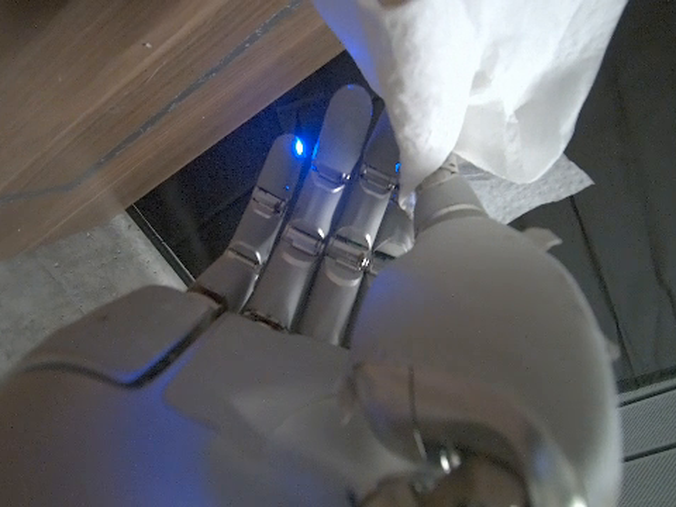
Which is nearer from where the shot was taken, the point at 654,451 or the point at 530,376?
the point at 530,376

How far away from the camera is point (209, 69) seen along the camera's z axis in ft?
0.994

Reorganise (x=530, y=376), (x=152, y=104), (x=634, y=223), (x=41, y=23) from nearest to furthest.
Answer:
(x=530, y=376)
(x=41, y=23)
(x=152, y=104)
(x=634, y=223)

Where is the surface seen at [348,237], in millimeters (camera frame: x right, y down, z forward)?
(4, -5, 109)

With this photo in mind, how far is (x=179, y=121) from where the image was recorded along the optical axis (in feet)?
1.241

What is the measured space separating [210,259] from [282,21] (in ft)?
1.672

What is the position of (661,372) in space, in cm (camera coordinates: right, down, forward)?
(69.1, 23.6, 65.8)

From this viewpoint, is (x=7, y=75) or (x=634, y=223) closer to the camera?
(x=7, y=75)

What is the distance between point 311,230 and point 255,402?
2.40 inches

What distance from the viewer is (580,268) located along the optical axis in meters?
0.609

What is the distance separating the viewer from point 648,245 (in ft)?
1.898

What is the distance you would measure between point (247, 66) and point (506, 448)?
0.393 m

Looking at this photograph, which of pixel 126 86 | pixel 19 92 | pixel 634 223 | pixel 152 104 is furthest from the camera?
pixel 634 223

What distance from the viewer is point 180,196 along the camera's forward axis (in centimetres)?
65.9

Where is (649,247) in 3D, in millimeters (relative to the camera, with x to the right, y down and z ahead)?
(579, -10, 579)

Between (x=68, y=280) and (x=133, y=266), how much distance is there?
0.128 meters

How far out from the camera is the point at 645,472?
120.5 centimetres

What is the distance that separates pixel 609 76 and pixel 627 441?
136.7cm

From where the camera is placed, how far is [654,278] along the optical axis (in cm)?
59.7

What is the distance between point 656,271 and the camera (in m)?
0.592

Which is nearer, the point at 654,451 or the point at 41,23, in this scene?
the point at 41,23

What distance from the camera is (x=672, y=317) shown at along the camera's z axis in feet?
2.023

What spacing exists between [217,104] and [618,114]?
62.4 centimetres
